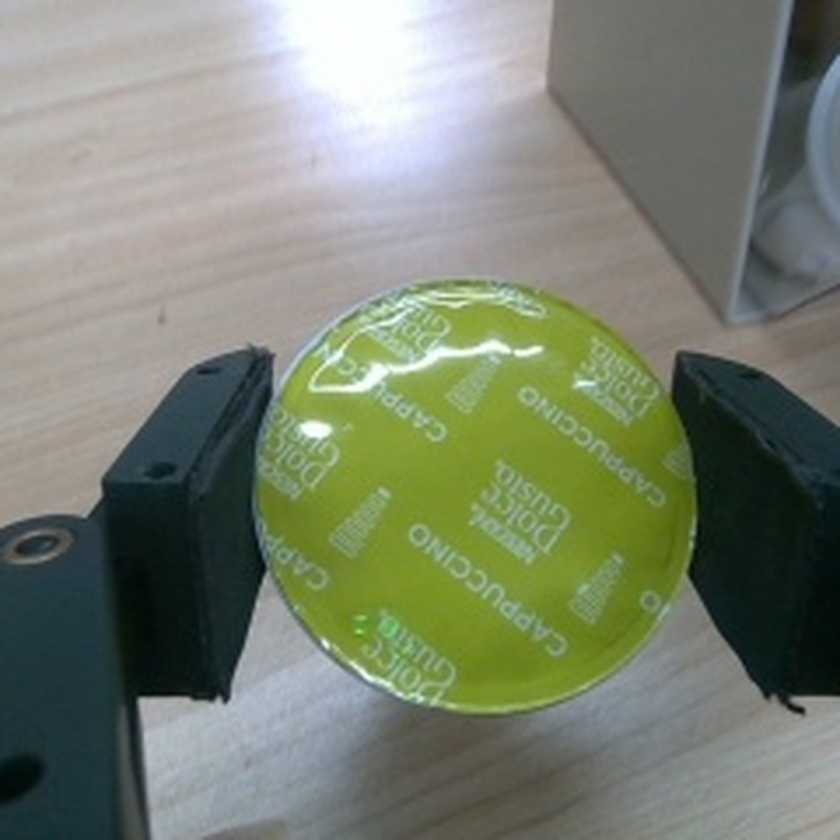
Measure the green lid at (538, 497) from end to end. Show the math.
True span ≈ 4.8 cm
Edge pixels: (257, 497), (694, 497)
Span in the image = 694 - 257 = 437 px
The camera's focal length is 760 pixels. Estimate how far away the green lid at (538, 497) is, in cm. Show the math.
Depth = focal length * true span / span in the image = 760 * 4.8 / 437 = 8.3 cm
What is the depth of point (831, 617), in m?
0.072
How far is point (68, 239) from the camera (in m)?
0.238
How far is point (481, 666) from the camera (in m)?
0.078
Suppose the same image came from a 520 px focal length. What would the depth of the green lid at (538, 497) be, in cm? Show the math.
Depth = focal length * true span / span in the image = 520 * 4.8 / 437 = 5.7 cm
